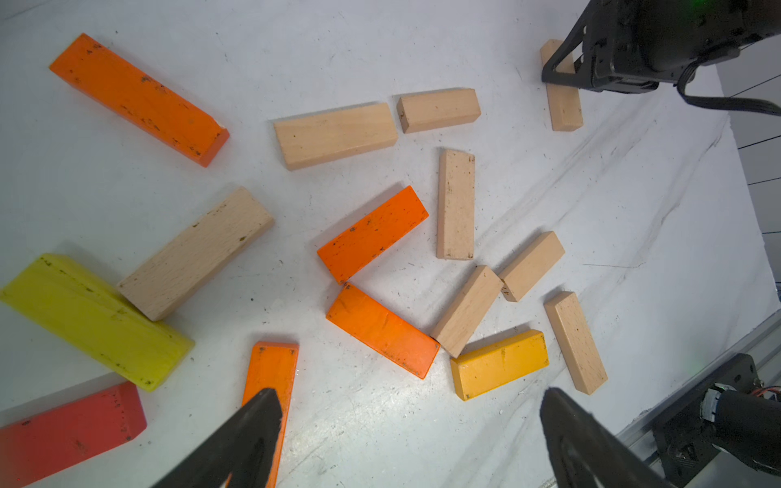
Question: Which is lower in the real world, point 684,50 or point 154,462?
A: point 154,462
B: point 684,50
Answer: A

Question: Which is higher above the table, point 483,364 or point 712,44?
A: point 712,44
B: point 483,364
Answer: A

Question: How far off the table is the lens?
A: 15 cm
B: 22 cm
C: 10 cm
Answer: B

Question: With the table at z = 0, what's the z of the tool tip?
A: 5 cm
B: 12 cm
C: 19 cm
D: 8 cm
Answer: B

